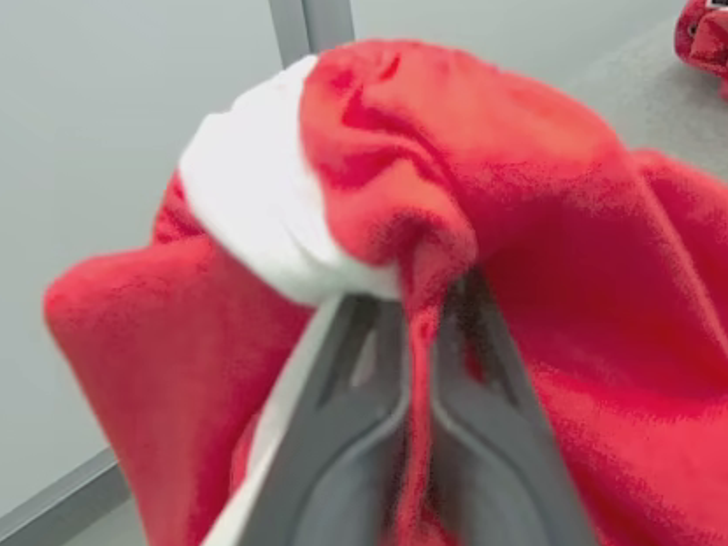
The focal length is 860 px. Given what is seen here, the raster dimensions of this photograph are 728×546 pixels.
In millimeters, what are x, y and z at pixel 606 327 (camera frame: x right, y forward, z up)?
(26, 90, -6)

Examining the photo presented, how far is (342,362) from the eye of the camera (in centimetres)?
8.0

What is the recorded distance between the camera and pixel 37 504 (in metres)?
0.682

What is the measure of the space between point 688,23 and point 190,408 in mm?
435

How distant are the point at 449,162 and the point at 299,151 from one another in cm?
2.0

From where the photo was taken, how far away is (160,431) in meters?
0.109

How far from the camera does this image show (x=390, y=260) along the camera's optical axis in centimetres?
8.3

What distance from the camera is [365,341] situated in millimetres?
84

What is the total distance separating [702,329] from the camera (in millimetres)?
88

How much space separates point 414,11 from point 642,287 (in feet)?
2.348

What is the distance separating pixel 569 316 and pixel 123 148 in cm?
57.1

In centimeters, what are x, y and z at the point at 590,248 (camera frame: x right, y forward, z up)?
(2.3, 8.5, 0.2)

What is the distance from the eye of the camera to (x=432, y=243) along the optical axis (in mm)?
81

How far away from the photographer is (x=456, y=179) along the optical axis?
81 mm

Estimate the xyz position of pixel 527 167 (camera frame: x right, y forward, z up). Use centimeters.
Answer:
(1.6, 8.0, 1.0)

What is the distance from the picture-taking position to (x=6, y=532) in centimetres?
67.1

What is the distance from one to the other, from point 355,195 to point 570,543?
3.8 centimetres
